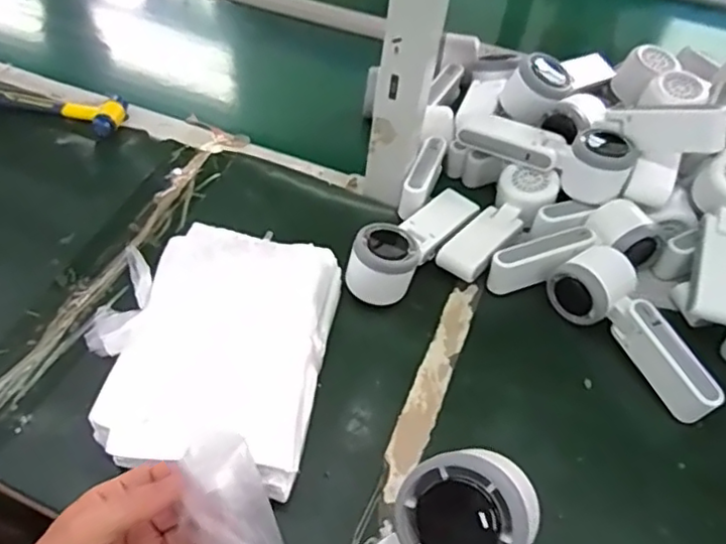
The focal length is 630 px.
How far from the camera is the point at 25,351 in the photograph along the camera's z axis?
1.695 feet

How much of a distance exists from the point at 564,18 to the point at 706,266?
3.446 ft

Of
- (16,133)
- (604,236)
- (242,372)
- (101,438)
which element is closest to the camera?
(101,438)

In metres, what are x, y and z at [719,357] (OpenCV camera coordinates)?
(0.316, 0.078, 0.592)

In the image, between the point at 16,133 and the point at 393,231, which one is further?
the point at 16,133

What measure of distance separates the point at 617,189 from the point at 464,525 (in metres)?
0.453

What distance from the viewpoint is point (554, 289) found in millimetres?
595

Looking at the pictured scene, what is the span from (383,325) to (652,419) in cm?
23.5

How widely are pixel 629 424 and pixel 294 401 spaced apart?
0.911ft

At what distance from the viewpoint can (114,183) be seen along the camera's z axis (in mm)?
663

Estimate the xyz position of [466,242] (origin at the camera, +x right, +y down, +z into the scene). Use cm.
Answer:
(9.5, -2.6, 60.8)

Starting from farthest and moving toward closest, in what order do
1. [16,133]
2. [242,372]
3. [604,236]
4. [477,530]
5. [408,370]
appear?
[16,133]
[604,236]
[408,370]
[242,372]
[477,530]

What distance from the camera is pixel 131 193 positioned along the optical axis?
0.656m

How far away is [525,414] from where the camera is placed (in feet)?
1.745

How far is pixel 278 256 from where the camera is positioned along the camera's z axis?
0.562m

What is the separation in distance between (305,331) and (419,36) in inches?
10.34

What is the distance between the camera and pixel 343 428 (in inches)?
19.98

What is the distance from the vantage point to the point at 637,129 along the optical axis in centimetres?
63.4

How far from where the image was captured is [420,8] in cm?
52.6

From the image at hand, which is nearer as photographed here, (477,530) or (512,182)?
(477,530)

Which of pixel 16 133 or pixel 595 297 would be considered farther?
pixel 16 133

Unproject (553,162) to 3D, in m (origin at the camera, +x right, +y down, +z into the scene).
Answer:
(0.182, -0.104, 0.643)

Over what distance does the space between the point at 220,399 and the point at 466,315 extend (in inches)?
9.60
